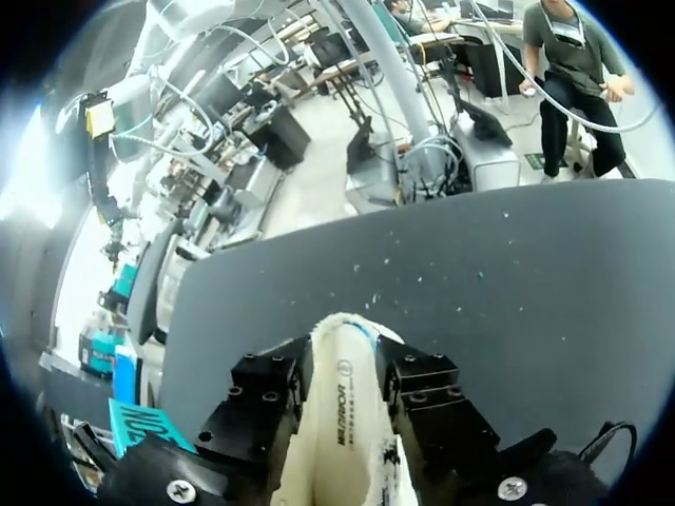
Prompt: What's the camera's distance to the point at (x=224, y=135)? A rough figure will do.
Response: The point at (x=224, y=135) appears at a camera distance of 169 cm.

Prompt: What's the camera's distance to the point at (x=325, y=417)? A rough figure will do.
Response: The point at (x=325, y=417) appears at a camera distance of 12 cm.

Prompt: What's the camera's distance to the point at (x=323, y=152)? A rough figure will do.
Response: The point at (x=323, y=152) appears at a camera distance of 189 cm.

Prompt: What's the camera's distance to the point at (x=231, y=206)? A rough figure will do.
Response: The point at (x=231, y=206) appears at a camera distance of 202 cm.

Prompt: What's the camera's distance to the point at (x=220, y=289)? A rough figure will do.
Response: The point at (x=220, y=289) appears at a camera distance of 35 cm.

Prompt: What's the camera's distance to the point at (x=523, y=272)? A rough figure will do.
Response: The point at (x=523, y=272) appears at a camera distance of 14 cm.

